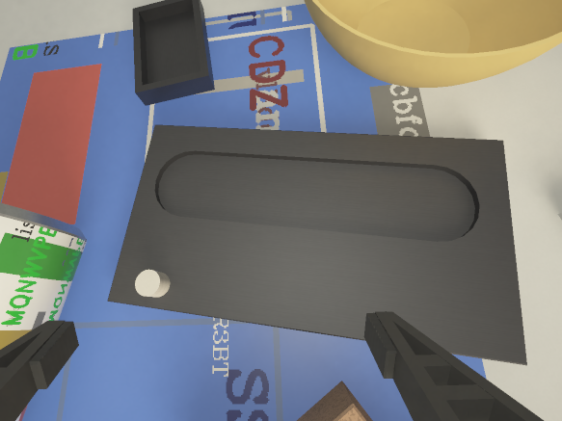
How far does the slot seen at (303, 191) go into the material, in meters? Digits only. 0.004
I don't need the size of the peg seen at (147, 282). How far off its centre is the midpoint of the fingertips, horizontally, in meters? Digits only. 0.050
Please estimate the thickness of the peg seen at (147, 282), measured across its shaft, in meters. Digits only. 0.012
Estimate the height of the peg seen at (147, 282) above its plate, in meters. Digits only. 0.011
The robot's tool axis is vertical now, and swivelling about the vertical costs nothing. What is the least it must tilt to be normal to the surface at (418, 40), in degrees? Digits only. 0
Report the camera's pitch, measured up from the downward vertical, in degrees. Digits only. 18
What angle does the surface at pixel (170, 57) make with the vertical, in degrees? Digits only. 90
